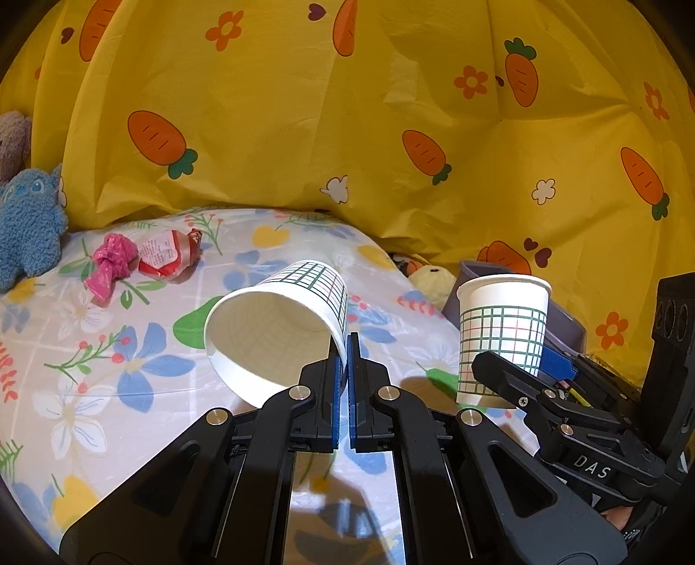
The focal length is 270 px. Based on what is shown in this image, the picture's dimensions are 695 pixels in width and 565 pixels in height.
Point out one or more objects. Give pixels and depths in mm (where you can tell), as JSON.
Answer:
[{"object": "yellow carrot-print curtain", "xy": [282, 130], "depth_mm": 358}, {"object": "blue plush", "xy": [28, 226]}, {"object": "red packet", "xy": [167, 257], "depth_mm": 276}, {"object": "floral cloth", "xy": [87, 370]}, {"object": "pink wrapper", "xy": [110, 265]}, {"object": "checked paper cup", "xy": [282, 321], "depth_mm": 170}]

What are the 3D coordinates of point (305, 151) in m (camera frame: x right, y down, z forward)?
(-0.061, -0.200, 0.385)

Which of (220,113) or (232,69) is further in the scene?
(220,113)

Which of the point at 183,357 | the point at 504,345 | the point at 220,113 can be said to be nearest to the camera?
the point at 504,345

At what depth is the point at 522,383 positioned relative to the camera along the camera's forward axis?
0.102m

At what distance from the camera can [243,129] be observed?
0.355m

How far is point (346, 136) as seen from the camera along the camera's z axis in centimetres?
40.7

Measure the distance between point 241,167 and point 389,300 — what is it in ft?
1.073

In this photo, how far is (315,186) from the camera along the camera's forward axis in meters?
0.440

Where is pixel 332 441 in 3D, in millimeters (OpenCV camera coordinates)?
(-3, 47, 66)

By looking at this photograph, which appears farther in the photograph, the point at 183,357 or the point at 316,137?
the point at 316,137

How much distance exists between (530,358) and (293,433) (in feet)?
0.434

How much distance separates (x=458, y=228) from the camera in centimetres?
65.6

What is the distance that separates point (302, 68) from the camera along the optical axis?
294mm

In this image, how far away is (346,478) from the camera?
0.156 meters

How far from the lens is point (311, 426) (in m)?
0.069

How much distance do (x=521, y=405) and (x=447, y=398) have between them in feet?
0.539

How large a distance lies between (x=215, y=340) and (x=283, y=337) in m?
0.049
